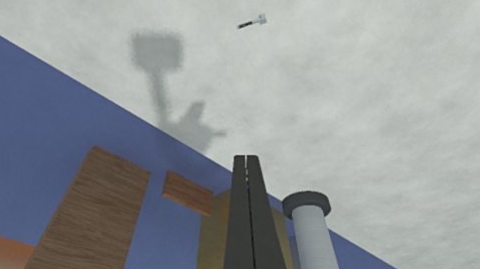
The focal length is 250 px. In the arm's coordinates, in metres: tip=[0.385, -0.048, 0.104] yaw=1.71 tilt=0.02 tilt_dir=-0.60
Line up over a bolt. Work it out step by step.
Bolt: pixel (254, 21)
Spot straight below the gripper: (239, 27)
Gap right in the image: about 0.015 m
Gap up in the image: about 0.007 m
Image right, in the arm's axes = (cos(yaw), sin(yaw)) = (cos(1.71), sin(1.71)) = (-0.139, 0.990)
Image up, in the arm's axes = (-sin(yaw), cos(yaw)) = (-0.990, -0.139)
Move = gap right * image right + gap up * image up = 0.015 * (-0.139, 0.990) + 0.007 * (-0.990, -0.139) = (-0.009, 0.014) m
Target = tip + move = (0.385, -0.048) + (-0.009, 0.014) = (0.376, -0.034) m
Length of the move = sqrt((-0.009)^2 + 0.014^2) = 0.017 m
Already lined up (within 0.02 m)? 0.017 < 0.02, so yes
